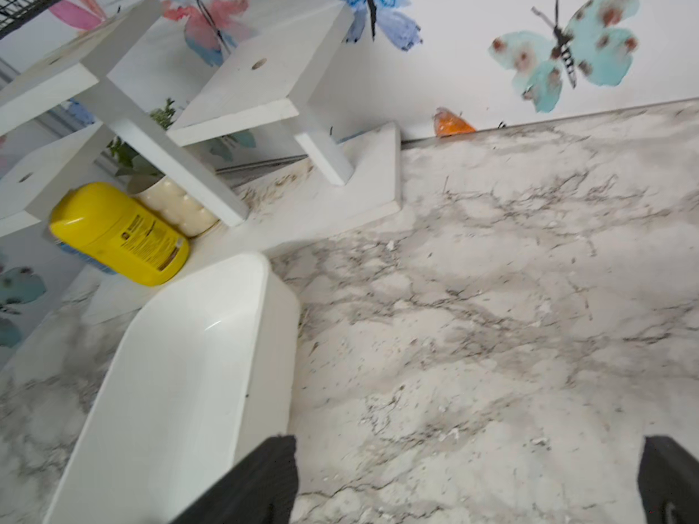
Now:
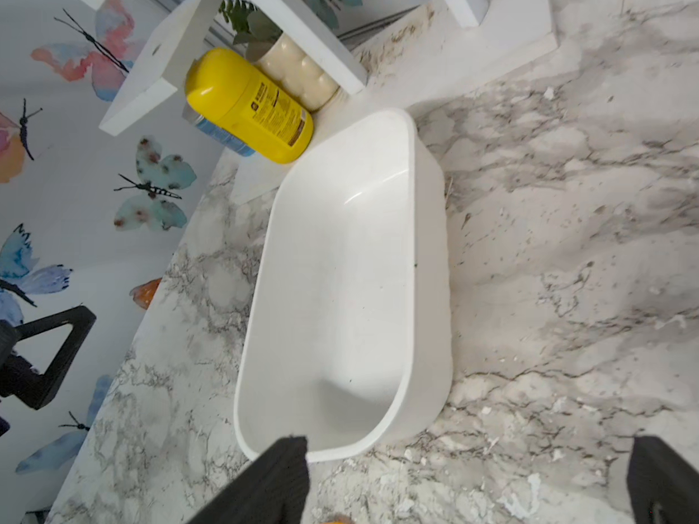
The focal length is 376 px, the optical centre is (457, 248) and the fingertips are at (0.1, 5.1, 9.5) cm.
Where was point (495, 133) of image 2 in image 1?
[348, 273]
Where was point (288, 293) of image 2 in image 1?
[125, 425]
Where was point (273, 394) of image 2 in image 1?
out of view
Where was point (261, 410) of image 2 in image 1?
out of view
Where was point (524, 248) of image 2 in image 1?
[356, 374]
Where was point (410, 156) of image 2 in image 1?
[260, 296]
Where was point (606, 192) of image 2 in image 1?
[419, 328]
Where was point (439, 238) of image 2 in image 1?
[284, 366]
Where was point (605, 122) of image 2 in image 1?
[424, 272]
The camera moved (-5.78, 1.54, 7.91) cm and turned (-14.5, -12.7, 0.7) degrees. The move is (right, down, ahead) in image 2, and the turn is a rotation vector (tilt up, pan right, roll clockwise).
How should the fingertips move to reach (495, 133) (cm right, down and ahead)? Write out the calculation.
In image 1: (348, 273)
Lens distortion: small
With the camera's turn undone = (348, 273) rotated by (14.5, 12.7, -0.7) degrees = (433, 178)
Parallax in x = 433 − 495 = -62 px
Pixels from centre = 433 − 457 = -24 px
Depth = (focal length × move right − pixels from centre × move ahead) / parallax = (376 × (-5.78) − (-24) × 7.91) / (-62) = (-2173.28 − (-189.84)) / (-62) = -1983.44 / (-62) = 32.0 cm
Right of the camera ≈ 3.2 cm
Down from the camera ≈ -9.0 cm
From the fingertips = (right, down, depth) − fingertips = (3.2, -9.0, 32.0) − (0.1, 5.1, 9.5) = (3.1, -14.1, 22.5) cm
Would closing now pinch that exact spot? no
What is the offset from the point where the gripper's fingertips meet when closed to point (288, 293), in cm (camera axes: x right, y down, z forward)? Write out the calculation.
In image 1: (125, 425)
Lens distortion: small, but non-square pixels can throw off triangulation
Depth by eye ≈ 31.6 cm
Right of the camera ≈ -14.2 cm
Down from the camera ≈ 3.6 cm
From the fingertips = (right, down, depth) − fingertips = (-14.2, 3.6, 31.6) − (0.1, 5.1, 9.5) = (-14.3, -1.5, 22.1) cm
Would closing now pinch that exact spot? no
